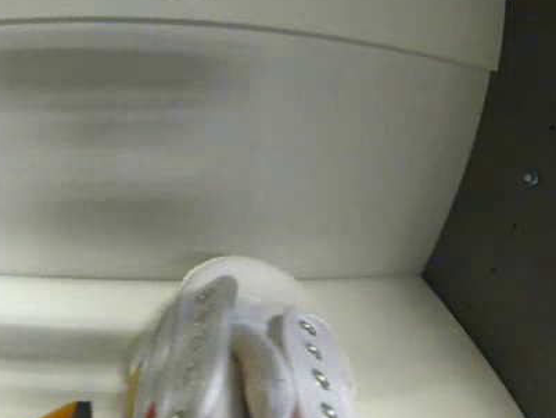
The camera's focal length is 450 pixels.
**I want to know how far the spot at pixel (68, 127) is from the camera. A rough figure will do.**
191 mm

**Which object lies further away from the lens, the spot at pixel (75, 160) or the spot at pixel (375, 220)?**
The spot at pixel (375, 220)

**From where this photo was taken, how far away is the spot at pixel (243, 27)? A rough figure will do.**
191 mm

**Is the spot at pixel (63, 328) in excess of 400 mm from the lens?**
Nope

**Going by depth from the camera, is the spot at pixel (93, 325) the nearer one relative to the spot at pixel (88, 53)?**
Nope

